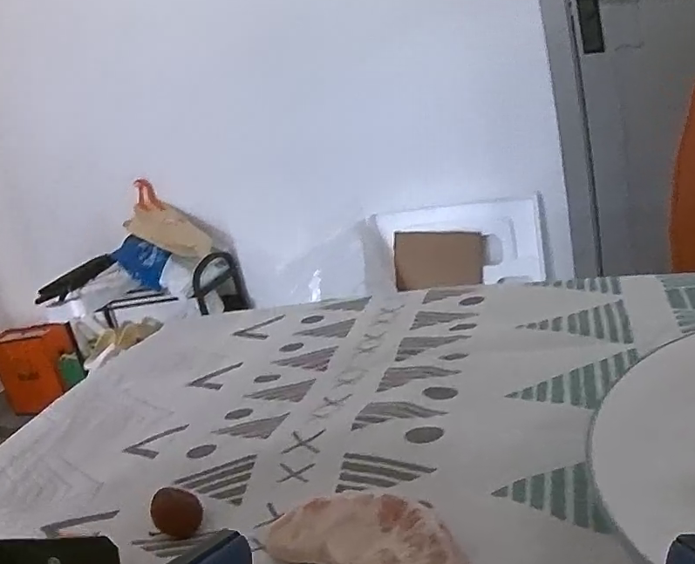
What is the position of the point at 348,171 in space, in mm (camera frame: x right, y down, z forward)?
(-2, -310, 1815)

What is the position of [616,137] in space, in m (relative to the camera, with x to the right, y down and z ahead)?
(0.655, -0.381, 1.509)

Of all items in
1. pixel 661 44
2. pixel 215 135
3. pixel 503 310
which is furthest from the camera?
pixel 215 135

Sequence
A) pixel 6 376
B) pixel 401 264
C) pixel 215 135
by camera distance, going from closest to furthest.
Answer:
pixel 401 264 < pixel 215 135 < pixel 6 376

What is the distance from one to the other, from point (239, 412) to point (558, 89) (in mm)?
1391

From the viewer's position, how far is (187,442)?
36.7 cm

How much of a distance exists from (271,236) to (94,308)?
65.4cm

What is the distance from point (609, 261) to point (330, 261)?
73.4cm

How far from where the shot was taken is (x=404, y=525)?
234mm

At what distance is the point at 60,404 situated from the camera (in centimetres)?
49.4

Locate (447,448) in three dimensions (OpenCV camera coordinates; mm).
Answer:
(47, 78, 297)

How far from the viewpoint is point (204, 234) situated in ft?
6.358

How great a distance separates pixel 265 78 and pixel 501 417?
1667 mm

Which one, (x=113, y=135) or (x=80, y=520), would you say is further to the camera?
(x=113, y=135)

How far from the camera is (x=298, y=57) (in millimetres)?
1754

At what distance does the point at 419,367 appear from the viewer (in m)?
0.388

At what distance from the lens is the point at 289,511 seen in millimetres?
265

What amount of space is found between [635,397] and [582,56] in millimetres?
1447

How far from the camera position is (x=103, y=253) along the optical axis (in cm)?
224.4

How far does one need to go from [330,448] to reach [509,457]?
0.298 ft

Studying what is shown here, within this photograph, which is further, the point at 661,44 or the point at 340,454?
the point at 661,44

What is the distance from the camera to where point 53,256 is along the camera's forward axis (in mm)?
2339
